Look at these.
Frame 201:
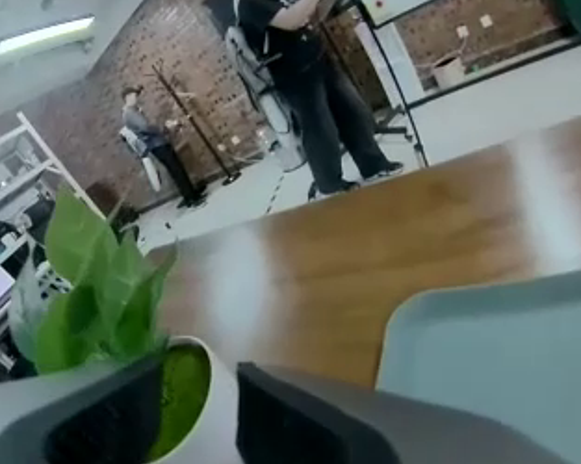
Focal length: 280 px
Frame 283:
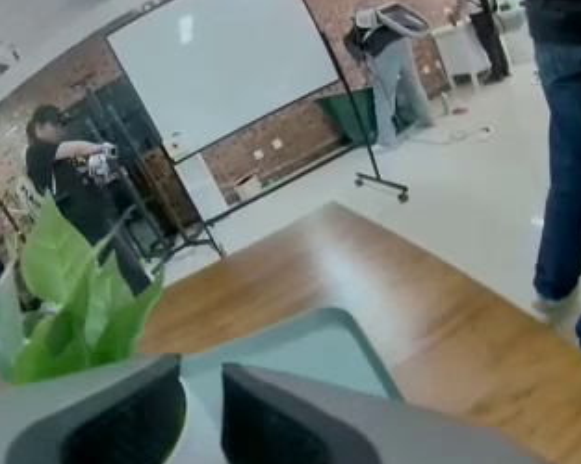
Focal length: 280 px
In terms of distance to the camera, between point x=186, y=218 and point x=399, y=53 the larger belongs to point x=186, y=218.
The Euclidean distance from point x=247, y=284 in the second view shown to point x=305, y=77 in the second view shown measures 1.67 metres.
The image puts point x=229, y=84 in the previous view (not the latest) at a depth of 2.97 metres.
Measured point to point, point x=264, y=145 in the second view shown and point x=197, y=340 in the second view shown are 3.04 metres apart.
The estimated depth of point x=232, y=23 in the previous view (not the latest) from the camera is 1.90 metres.
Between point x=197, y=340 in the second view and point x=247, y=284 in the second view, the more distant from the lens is point x=247, y=284 in the second view.
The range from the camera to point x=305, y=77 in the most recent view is 1.69 metres.
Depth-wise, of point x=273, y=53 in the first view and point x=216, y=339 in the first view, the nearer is point x=216, y=339 in the first view.
